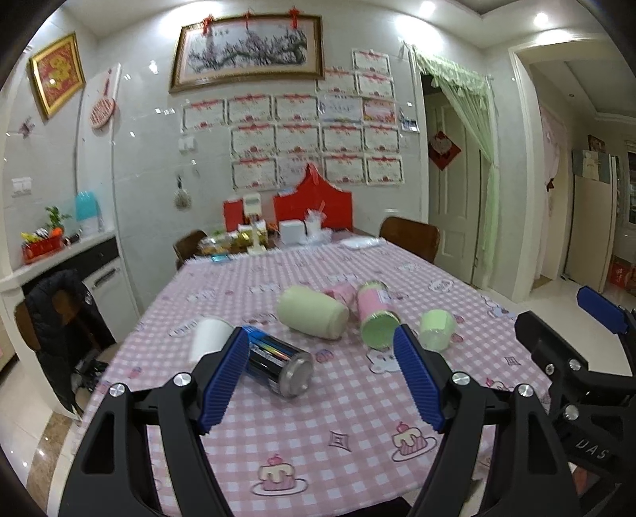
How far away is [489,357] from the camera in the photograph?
0.304 m

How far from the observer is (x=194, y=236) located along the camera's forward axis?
3.497 ft

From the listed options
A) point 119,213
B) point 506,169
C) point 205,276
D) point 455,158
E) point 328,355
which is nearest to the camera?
point 328,355

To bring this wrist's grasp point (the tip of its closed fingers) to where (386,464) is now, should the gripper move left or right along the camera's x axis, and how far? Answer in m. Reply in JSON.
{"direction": "right", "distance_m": 0.067}

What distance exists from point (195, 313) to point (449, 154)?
2.467 meters

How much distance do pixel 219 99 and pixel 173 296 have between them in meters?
1.197

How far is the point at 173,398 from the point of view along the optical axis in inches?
2.42

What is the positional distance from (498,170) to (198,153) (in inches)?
93.30

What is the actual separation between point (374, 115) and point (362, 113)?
8.5cm

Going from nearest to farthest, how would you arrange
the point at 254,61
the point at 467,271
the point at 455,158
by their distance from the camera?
1. the point at 254,61
2. the point at 455,158
3. the point at 467,271

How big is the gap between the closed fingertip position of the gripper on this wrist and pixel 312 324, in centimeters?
25.7

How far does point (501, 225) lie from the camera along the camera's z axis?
70.83 inches

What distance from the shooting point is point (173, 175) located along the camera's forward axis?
1.179 meters

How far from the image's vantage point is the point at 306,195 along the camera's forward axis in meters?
1.200

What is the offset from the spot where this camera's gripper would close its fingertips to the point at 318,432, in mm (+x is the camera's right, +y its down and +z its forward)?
(-1, 151, 96)

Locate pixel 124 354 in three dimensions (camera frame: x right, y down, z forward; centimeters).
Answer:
(-36.4, 16.4, 32.6)

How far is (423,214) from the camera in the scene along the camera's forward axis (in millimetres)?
1623

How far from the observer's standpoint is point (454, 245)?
2217 mm

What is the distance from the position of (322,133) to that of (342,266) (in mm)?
973

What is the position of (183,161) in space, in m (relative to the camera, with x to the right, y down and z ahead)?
(-0.786, -0.604, 1.169)

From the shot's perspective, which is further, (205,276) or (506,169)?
(506,169)

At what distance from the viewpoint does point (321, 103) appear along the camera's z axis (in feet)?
4.095

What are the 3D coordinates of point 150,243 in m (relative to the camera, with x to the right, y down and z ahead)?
(-1.047, -0.135, 1.256)

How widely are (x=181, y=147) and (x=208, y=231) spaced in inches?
21.27

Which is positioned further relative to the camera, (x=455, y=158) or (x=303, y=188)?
(x=455, y=158)

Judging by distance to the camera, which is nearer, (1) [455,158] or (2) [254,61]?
(2) [254,61]

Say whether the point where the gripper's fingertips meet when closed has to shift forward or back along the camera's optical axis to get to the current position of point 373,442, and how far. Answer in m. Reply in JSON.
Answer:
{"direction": "forward", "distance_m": 0.078}
